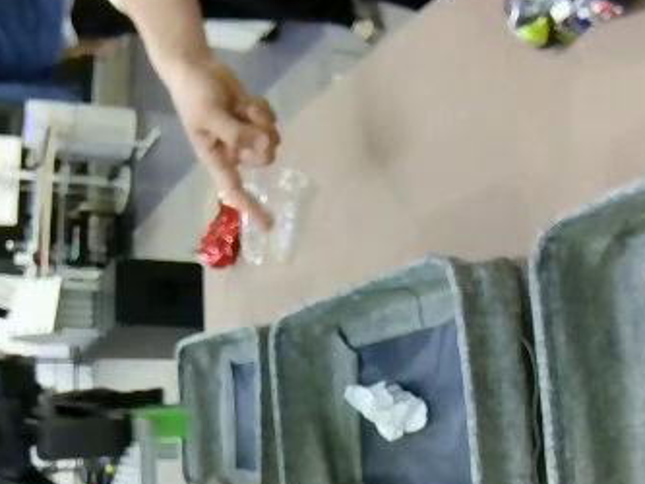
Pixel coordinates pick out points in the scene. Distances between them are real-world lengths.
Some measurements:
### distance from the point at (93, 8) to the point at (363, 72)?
65.0 inches.

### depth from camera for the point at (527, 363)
19.7 inches.

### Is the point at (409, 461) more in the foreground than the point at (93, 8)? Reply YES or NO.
YES.

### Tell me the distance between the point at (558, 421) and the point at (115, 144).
187.0 inches.

